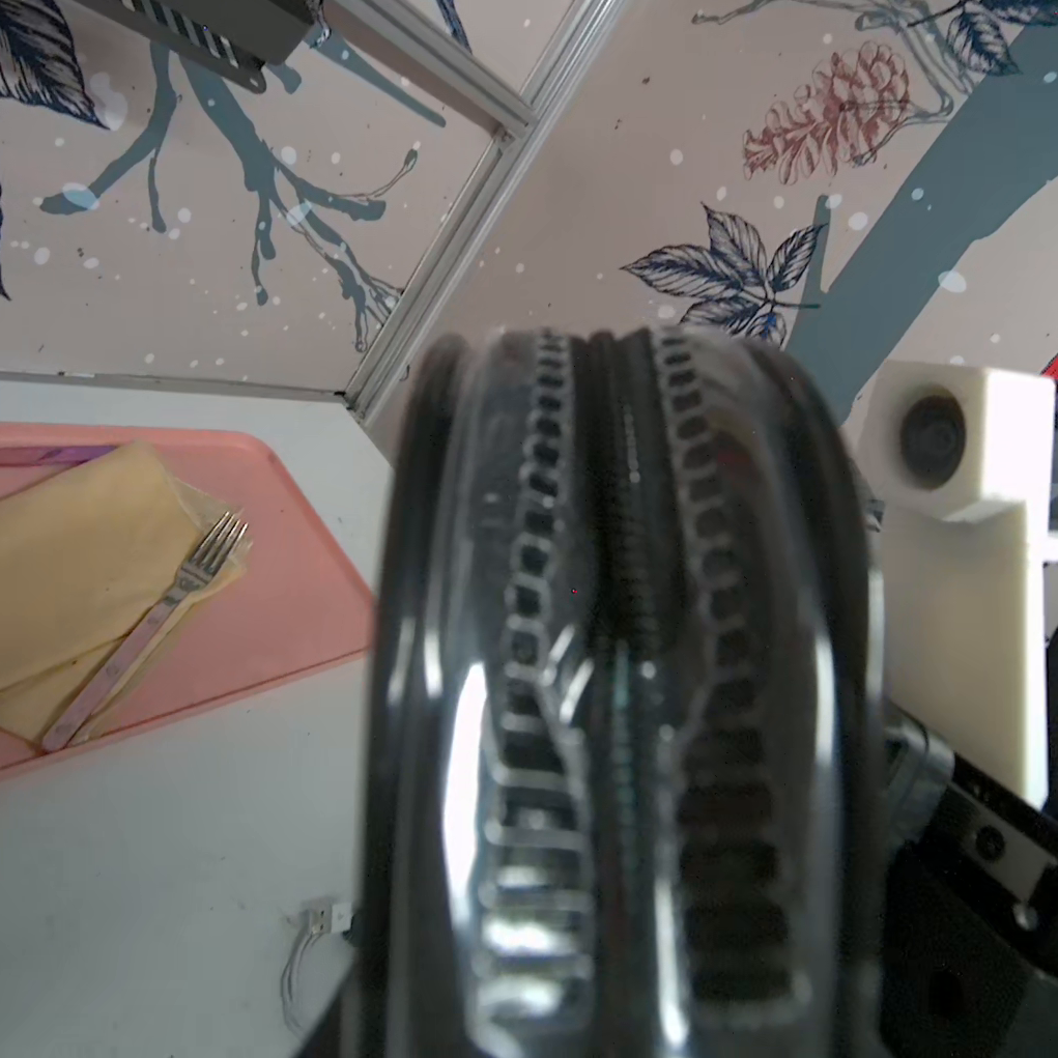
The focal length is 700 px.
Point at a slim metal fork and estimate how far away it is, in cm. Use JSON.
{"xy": [216, 547], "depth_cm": 56.7}
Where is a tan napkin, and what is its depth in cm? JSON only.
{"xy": [8, 599], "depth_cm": 43.5}
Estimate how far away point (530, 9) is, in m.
0.79
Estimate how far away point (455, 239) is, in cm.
91.4
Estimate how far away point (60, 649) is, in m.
0.43
